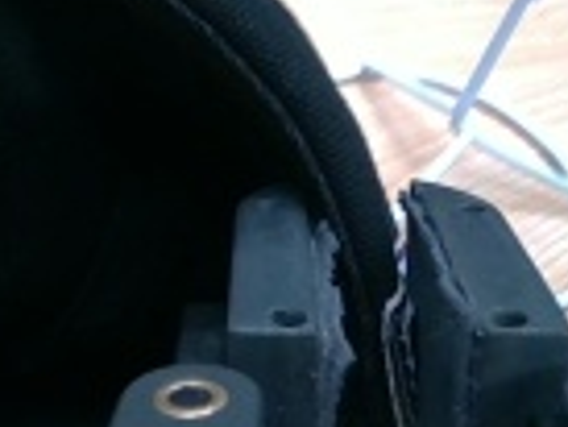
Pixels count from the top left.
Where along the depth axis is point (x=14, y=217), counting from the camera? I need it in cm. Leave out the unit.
16.0
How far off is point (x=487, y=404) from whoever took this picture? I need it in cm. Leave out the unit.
8.0
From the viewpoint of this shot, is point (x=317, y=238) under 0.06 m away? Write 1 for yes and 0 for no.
0
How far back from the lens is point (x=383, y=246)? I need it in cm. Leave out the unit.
10.1
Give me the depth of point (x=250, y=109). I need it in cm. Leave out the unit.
10.3
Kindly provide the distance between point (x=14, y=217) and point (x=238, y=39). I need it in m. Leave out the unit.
0.080
